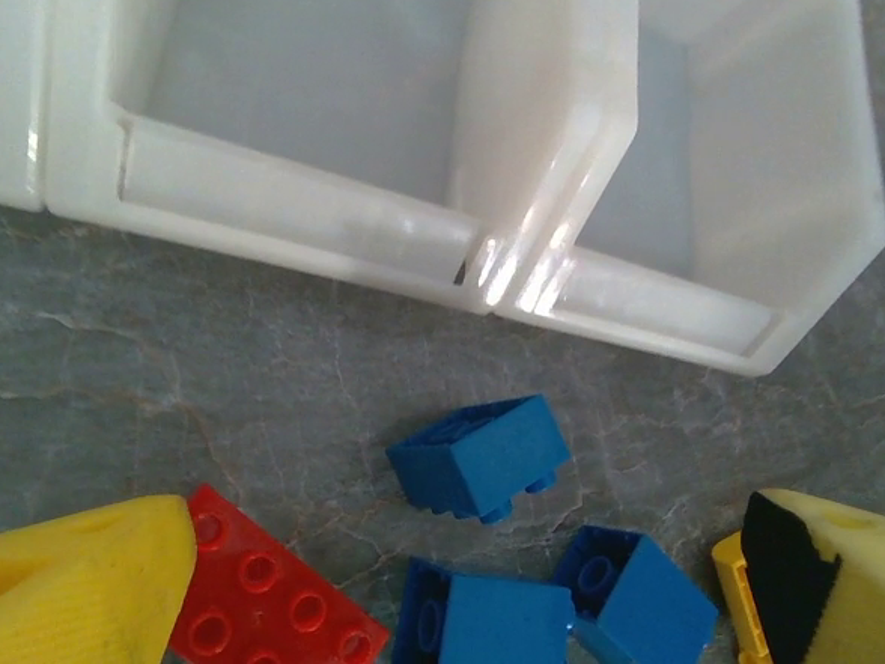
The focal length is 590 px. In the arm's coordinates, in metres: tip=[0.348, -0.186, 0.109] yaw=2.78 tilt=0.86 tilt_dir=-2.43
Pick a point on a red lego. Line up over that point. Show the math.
Red lego: pixel (258, 607)
Going straight down, the gripper lands at: (313, 502)
Offset right in the image ≈ -0.017 m
Offset up in the image ≈ -0.023 m
Image right, in the arm's axes = (cos(yaw), sin(yaw)) = (cos(2.78), sin(2.78)) = (-0.935, 0.354)
Image up, in the arm's axes = (-sin(yaw), cos(yaw)) = (-0.354, -0.935)
Move = offset right * image right + offset up * image up = -0.017 * (-0.935, 0.354) + (-0.023) * (-0.354, -0.935) = (0.024, 0.015) m
Goal = tip + move = (0.348, -0.186) + (0.024, 0.015) = (0.372, -0.171) m
Length of the move = sqrt(0.024^2 + 0.015^2) = 0.028 m
Already lined up (within 0.02 m)? 0.028 >= 0.02, so no
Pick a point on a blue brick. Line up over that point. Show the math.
Blue brick: pixel (491, 452)
Going straight down, the gripper lands at: (313, 502)
Offset right in the image ≈ 0.033 m
Offset up in the image ≈ 0.012 m
Image right, in the arm's axes = (cos(yaw), sin(yaw)) = (cos(2.78), sin(2.78)) = (-0.935, 0.354)
Image up, in the arm's axes = (-sin(yaw), cos(yaw)) = (-0.354, -0.935)
Move = offset right * image right + offset up * image up = 0.033 * (-0.935, 0.354) + 0.012 * (-0.354, -0.935) = (-0.035, 0.000) m
Goal = tip + move = (0.348, -0.186) + (-0.035, 0.000) = (0.313, -0.186) m
Length of the move = sqrt((-0.035)^2 + 0.000^2) = 0.035 m
Already lined up (within 0.02 m)? 0.035 >= 0.02, so no
